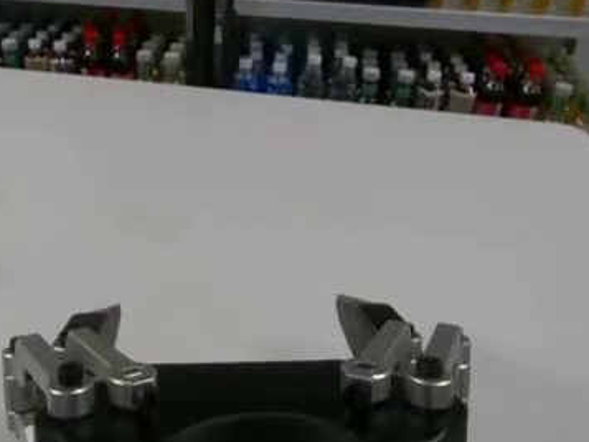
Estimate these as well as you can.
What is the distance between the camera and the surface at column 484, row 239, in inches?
I'd estimate 16.3 inches.
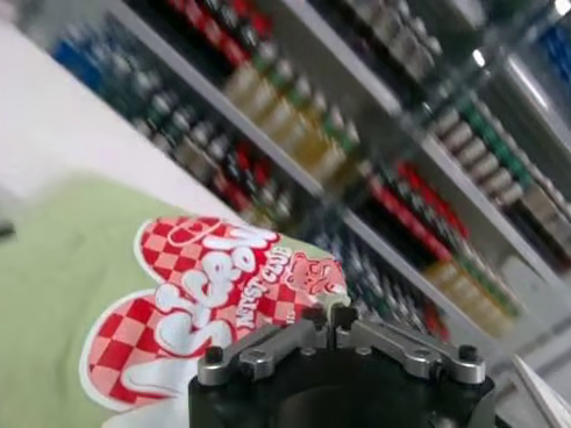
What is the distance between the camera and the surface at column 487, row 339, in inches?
I'd estimate 58.4 inches.
